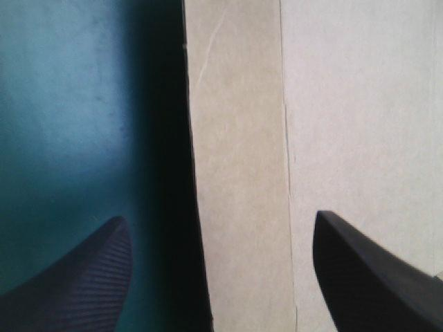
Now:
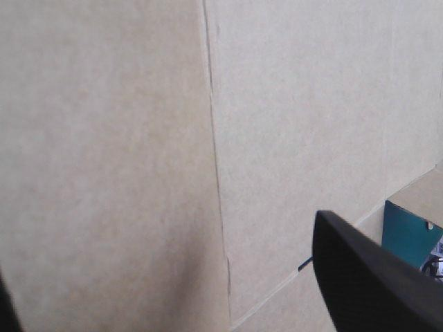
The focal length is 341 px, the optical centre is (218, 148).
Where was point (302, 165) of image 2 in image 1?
hidden
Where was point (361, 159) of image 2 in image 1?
[406, 238]
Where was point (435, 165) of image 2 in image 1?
out of view
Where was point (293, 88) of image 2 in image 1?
[346, 187]
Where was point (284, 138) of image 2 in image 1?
hidden
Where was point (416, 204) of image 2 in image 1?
out of view
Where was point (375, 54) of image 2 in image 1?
[414, 158]
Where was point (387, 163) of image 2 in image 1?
[433, 242]
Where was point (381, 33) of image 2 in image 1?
[419, 142]
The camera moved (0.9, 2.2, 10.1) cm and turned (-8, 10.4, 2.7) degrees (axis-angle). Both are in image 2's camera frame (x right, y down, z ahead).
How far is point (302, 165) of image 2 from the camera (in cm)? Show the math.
Same point in image 1: hidden, so can't triangulate
Estimated depth ≈ 21.1 cm
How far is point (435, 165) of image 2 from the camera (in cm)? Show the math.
Same point in image 1: out of view, so can't triangulate
Estimated depth ≈ 38.6 cm
